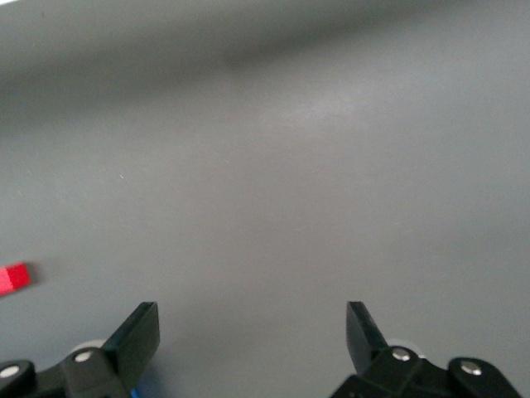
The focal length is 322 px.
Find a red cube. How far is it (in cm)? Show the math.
Pixel: (15, 279)
Endpoints: (10, 265), (16, 291)
Size in the image = √((16 - 10)² + (291 - 265)²) = 27 px
Actual size ≈ 4.3 cm
Distance = focal length × actual size / size in the image = 322 × 4.3 / 27 = 51.3 cm
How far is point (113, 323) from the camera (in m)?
0.528
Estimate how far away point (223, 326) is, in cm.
53.4
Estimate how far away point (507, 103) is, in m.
0.521
